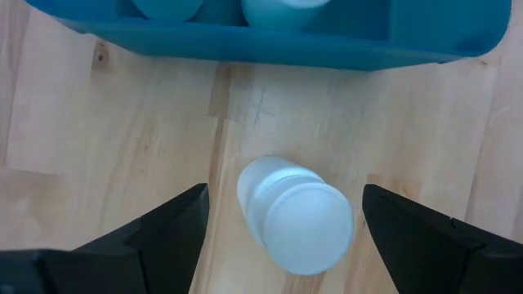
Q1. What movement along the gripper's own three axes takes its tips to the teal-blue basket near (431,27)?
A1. Looks like 8.4 cm right, 7.0 cm up and 6.6 cm forward.

